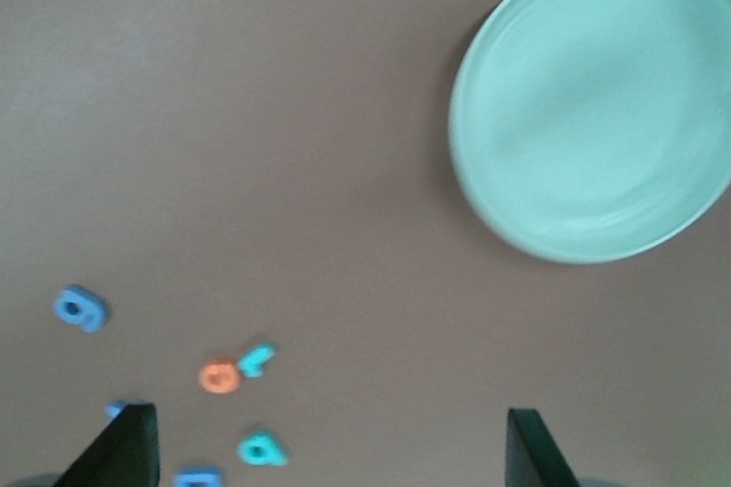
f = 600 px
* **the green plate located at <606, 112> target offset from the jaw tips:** right by 6.5 inches, then up by 3.7 inches, then forward by 9.7 inches
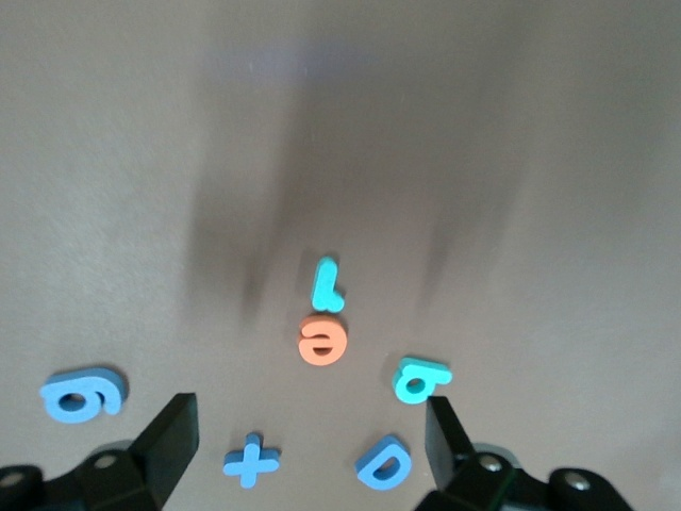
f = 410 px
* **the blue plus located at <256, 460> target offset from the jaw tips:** left by 1.4 inches, then down by 2.3 inches, then forward by 2.2 inches
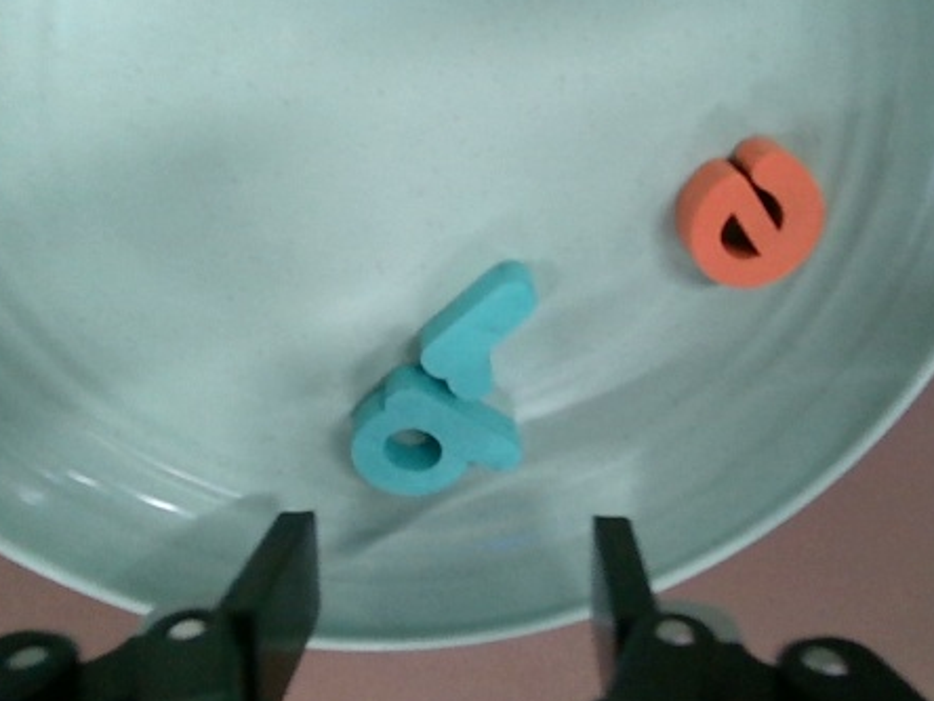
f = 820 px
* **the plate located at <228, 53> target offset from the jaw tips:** left by 1.4 inches, then up by 3.8 inches, then back by 0.8 inches
